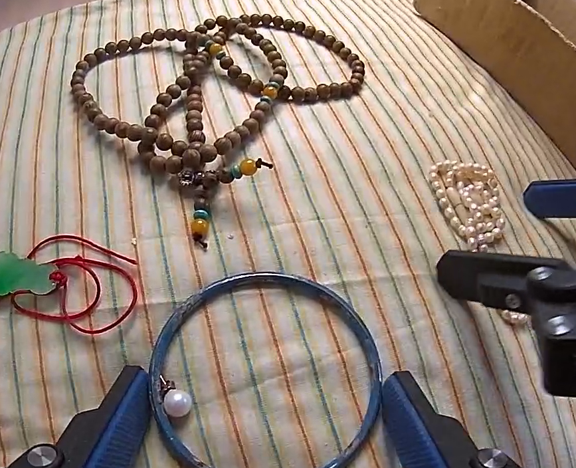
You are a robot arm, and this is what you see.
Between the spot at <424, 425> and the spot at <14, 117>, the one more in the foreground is the spot at <424, 425>.
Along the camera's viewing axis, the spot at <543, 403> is 129 mm out.
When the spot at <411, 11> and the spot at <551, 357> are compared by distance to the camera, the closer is the spot at <551, 357>.
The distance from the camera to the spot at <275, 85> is 177 mm.
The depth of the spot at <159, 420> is 103 mm.
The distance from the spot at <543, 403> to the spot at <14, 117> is 257 mm.
